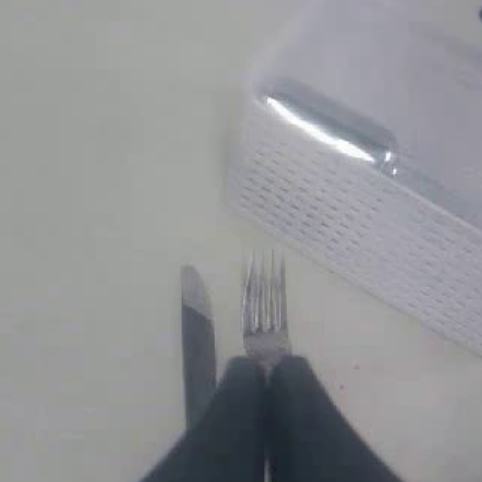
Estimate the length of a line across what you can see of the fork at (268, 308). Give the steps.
Physical size ≈ 2.5 cm
Edge pixels: (242, 310), (285, 307)
Size in the image = √((285 − 242)² + (310 − 307)²) = 43 px
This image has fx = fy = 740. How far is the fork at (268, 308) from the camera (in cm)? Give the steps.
Distance from the camera = focal length × physical size / size in the image = 740 × 2.5 / 43 = 43.0 cm
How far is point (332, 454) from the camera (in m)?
0.08
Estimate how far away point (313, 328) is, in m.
0.42
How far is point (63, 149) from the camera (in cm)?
43.4
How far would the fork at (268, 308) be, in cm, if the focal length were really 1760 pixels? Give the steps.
Distance from the camera = focal length × physical size / size in the image = 1760 × 2.5 / 43 = 102.3 cm
